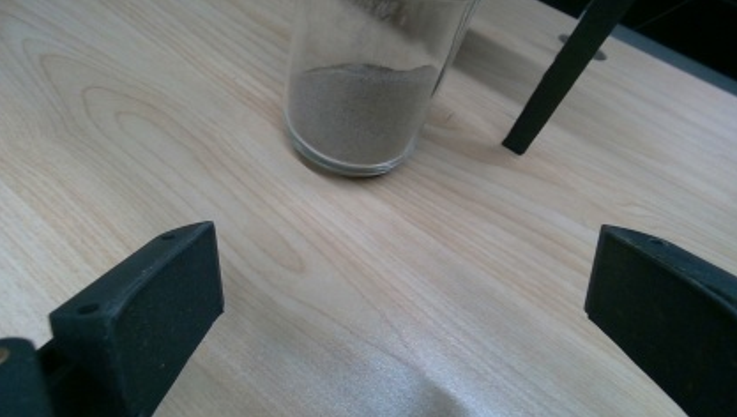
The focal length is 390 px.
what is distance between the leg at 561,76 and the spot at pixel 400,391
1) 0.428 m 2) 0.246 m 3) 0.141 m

3)

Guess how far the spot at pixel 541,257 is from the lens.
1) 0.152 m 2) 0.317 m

1)

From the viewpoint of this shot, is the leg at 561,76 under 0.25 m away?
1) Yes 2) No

1)

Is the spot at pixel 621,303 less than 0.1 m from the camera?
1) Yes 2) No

1)

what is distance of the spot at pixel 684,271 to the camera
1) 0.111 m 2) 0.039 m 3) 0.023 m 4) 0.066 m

4)

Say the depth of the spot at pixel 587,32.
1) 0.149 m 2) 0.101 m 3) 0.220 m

1)

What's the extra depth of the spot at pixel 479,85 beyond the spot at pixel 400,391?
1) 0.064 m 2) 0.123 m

2)

